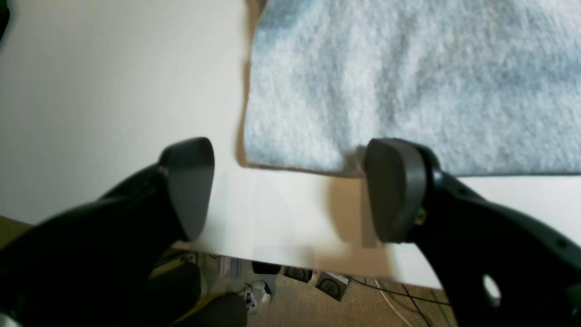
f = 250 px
What distance separates the surface at (x=394, y=252) from the camera? I need it in millimeters.

I'd estimate 117mm.

Distance of the surface at (x=34, y=174) from the lens? I need it in millimeters.

Roughly 269mm.

Let me know the depth of the surface at (x=178, y=98). I need it in millimeters.

Roughly 183mm.

Which is further into the scene, the surface at (x=115, y=173) or the surface at (x=328, y=194)?

the surface at (x=115, y=173)

Tell me the distance between the surface at (x=178, y=98) and the surface at (x=115, y=173). I need it in millimeters.

Approximately 92mm.

